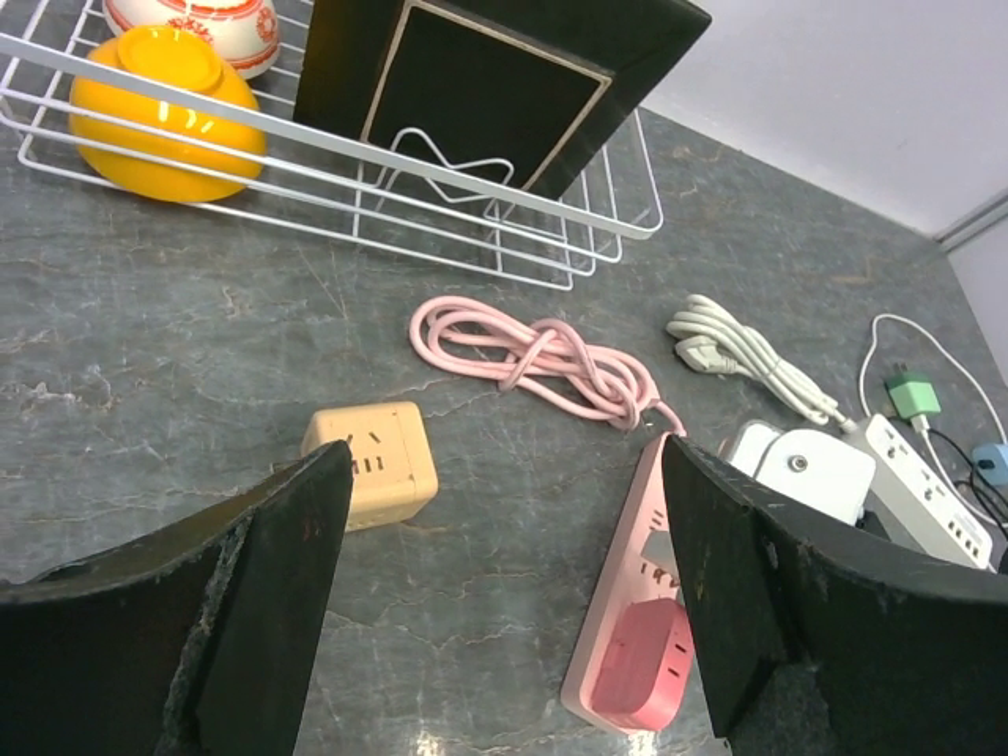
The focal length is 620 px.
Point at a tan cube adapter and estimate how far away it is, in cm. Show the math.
Pixel: (394, 463)
Endpoints: (355, 407), (382, 523)
Span in pixels = sqrt((382 - 355)^2 + (523 - 407)^2) = 119 px
Real span: about 6.6 cm
Depth = focal length * real span / span in pixels = 620 * 6.6 / 119 = 34.4 cm
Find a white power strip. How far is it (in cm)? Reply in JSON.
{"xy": [919, 503], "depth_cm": 54.6}
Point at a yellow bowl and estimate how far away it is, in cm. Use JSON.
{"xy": [163, 54], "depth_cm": 34.6}
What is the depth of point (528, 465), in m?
0.422
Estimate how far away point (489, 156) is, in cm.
41.5
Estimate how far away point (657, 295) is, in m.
0.563
